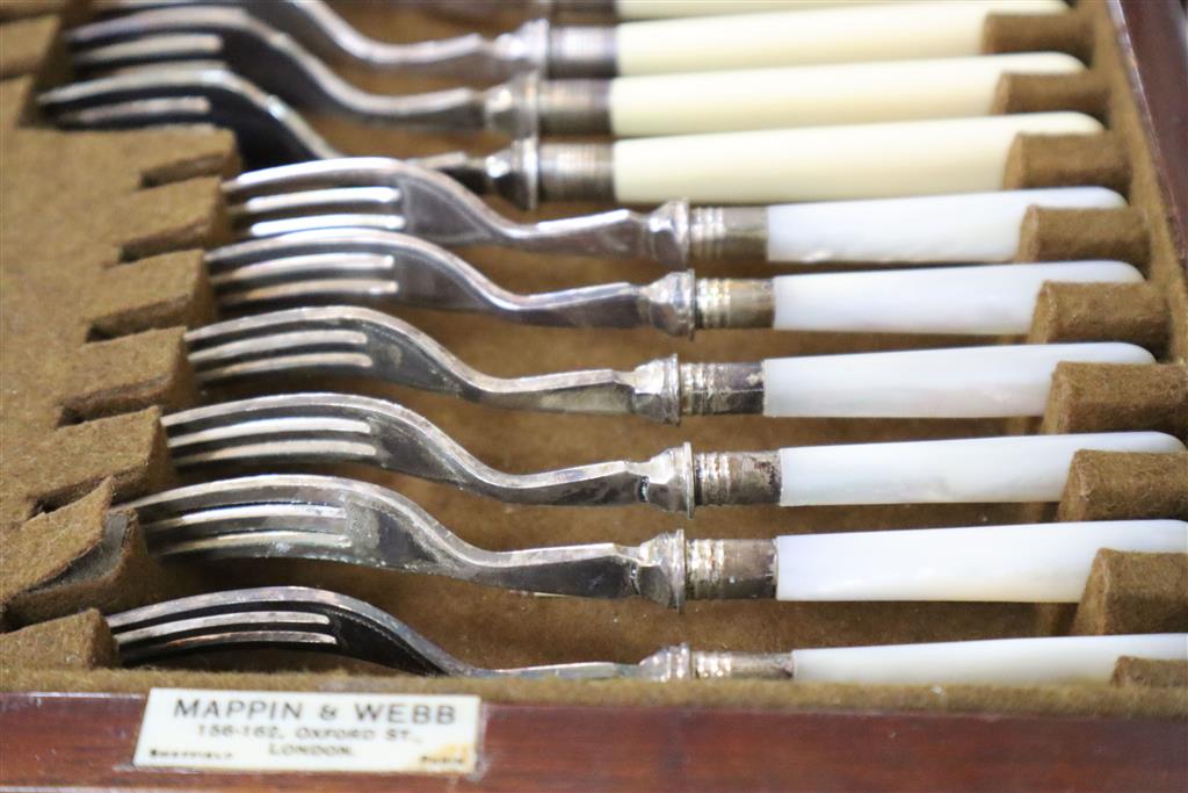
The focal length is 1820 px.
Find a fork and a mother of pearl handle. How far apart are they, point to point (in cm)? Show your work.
Fork: at (602, 163), depth ≈ 30.1 cm
Mother of pearl handle: at (832, 160), depth ≈ 29.4 cm
Gap across the image ≈ 3.7 cm
Depth gap = 30.1 - 29.4 = 0.7 cm
Total distance = sqrt(gap across the image^2 + depth gap^2) = sqrt(3.7^2 + 0.7^2) = 3.8 cm
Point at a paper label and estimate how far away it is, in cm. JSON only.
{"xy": [309, 732], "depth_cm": 23.6}
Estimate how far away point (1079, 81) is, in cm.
29.7
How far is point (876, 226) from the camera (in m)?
0.287
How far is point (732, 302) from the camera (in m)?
0.281
